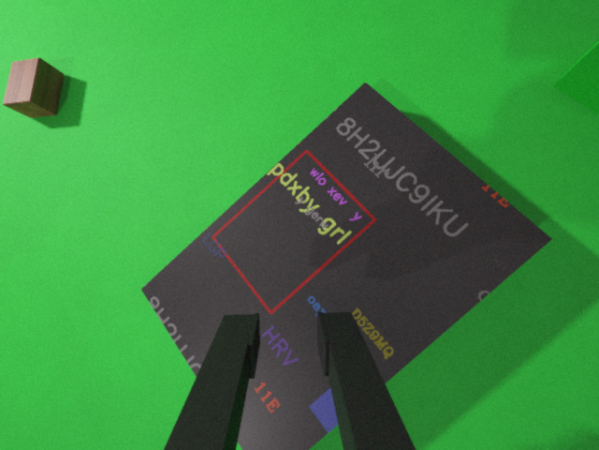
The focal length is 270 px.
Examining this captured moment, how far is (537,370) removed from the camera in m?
0.140

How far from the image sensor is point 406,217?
0.145 metres

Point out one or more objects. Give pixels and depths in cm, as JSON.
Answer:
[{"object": "book", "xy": [342, 249], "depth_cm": 14.8}, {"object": "block", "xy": [34, 88], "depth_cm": 21.9}]

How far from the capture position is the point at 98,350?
0.627ft

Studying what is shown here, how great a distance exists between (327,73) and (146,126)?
0.472 ft

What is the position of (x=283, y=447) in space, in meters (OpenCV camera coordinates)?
(-0.008, 0.112, 0.138)

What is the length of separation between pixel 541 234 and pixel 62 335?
30.5 cm

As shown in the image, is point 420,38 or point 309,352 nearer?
point 309,352

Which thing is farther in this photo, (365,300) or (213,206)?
(213,206)

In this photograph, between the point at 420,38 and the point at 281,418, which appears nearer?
the point at 281,418

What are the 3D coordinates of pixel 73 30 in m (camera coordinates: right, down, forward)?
(-0.206, -0.177, 0.249)

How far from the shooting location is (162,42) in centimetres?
22.6

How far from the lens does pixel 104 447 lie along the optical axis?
0.586ft

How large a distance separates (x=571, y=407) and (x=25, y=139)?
0.419 metres

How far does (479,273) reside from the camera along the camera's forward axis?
0.438ft

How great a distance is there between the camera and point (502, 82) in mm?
167

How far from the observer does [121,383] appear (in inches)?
7.23

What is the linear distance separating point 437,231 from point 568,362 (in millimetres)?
92
